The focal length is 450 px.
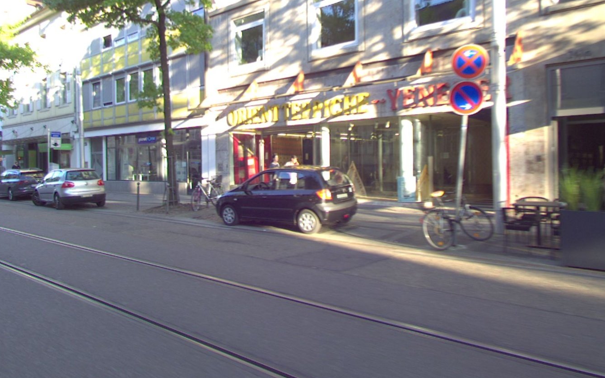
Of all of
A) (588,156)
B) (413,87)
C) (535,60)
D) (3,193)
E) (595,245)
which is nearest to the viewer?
(595,245)

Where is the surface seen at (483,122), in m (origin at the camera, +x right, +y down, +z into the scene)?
(6.61, -2.41, 17.07)

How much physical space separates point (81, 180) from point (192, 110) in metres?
4.92

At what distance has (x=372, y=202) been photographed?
47.7 feet

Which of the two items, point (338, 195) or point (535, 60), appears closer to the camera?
point (338, 195)

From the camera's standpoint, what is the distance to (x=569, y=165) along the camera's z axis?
12.7m

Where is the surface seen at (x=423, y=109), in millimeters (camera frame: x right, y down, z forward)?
(3504, -2286, 13433)

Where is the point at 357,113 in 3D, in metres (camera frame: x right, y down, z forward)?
(1.76, -2.39, 14.72)

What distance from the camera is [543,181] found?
11707mm

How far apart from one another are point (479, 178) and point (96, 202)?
48.2 feet

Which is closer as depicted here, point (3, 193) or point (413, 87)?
point (413, 87)

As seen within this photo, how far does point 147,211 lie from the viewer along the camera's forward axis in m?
15.1

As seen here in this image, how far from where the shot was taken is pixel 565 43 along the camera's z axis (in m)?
11.2

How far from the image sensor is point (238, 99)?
1799 cm

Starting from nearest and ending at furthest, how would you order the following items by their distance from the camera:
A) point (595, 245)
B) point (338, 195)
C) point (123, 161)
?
point (595, 245)
point (338, 195)
point (123, 161)

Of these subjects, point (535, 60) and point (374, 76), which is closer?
point (535, 60)

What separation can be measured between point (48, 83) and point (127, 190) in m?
11.8

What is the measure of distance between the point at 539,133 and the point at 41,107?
100 feet

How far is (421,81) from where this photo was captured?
43.9 ft

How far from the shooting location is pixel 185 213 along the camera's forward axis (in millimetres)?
14357

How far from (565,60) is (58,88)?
2812 cm

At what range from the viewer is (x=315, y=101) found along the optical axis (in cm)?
1560

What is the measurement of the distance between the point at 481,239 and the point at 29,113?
107 feet
